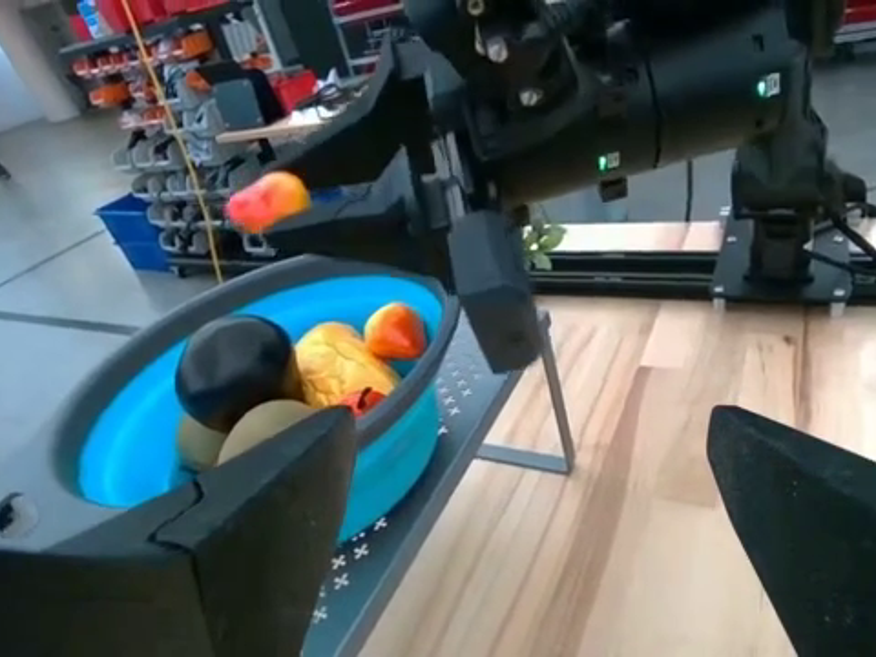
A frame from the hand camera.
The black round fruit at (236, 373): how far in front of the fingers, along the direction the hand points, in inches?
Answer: 5.7 inches.
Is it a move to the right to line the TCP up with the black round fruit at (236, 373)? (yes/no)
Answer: No.
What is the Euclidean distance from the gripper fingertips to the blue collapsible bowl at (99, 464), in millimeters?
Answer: 248 millimeters.
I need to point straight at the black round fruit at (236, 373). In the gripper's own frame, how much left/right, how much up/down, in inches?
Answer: 4.7 inches to the left; 2.0 inches down.
